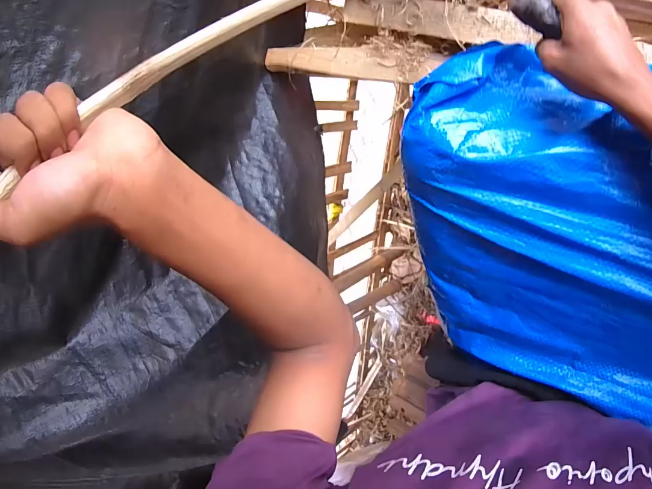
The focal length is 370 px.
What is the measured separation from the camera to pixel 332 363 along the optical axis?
299 millimetres

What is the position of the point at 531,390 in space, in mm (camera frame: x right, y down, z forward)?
(224, 177, 354)

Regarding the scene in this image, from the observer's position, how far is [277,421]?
0.264 m

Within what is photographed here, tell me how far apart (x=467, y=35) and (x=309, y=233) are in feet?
1.523

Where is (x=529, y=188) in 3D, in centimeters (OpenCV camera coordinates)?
(16.7, -4.4, 27.0)

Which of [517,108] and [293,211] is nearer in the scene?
[517,108]

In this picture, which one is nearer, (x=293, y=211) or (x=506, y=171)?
(x=506, y=171)

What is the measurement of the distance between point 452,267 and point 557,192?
14.7 cm

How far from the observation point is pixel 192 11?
34.9 cm

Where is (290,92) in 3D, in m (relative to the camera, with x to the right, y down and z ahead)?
(-0.081, -0.302, 0.700)

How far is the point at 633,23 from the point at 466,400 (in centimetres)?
49.3

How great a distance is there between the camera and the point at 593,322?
0.922 feet

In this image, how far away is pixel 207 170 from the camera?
0.585m

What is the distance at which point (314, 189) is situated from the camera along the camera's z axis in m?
0.743

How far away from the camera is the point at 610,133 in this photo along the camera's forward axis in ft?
0.741

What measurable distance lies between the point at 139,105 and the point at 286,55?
345 mm

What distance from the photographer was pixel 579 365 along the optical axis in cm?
31.4

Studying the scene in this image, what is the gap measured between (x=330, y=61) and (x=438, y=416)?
1.783ft

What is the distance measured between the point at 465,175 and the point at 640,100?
0.163 m

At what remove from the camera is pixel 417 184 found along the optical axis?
350 millimetres
